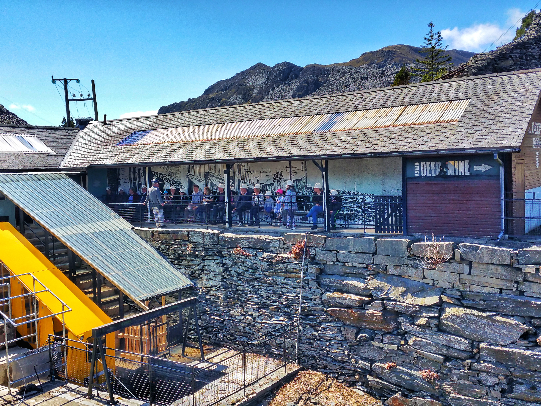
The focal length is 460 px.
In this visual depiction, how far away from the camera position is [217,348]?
14215mm

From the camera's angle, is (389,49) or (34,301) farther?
(389,49)

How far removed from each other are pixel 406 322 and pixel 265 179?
7.27 metres

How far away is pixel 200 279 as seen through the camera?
14739mm

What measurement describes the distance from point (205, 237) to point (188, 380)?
497 centimetres

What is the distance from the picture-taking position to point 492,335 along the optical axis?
9943mm

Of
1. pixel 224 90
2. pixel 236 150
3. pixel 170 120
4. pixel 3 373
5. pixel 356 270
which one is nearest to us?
pixel 3 373

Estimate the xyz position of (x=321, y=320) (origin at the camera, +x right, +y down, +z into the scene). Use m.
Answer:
(1.39, 3.21, 12.53)

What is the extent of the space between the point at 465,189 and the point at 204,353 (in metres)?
8.36

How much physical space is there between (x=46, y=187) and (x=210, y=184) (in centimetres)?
558

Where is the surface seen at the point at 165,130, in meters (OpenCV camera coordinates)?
(-4.37, -3.02, 19.01)

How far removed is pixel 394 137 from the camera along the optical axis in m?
12.4

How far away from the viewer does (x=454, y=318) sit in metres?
10.4

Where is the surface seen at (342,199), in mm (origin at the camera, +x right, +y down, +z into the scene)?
(2181, -101, 13965)

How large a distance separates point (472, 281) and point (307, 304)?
4.40 meters

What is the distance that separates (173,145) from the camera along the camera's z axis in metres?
17.0

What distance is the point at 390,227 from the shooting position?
12345 mm

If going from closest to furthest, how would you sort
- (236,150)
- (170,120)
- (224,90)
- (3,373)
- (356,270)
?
(3,373), (356,270), (236,150), (170,120), (224,90)

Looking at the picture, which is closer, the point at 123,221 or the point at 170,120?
the point at 123,221

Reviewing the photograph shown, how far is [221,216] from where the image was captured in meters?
16.0

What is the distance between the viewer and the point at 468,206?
11413 millimetres

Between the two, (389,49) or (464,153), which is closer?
(464,153)

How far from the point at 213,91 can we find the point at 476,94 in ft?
226
